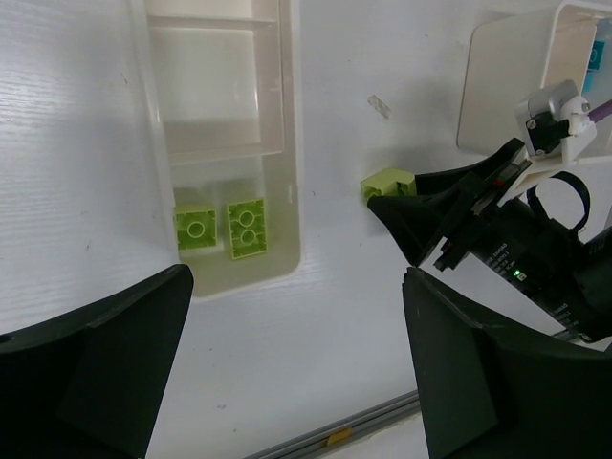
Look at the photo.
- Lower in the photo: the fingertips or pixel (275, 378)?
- In the photo, pixel (275, 378) appears lower than the fingertips.
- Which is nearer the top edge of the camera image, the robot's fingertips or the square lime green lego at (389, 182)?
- The square lime green lego at (389, 182) is nearer the top of the camera image than the robot's fingertips.
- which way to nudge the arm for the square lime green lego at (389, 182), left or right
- I'm going with right.
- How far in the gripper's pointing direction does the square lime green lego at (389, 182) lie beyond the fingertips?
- Still 18.9 cm.
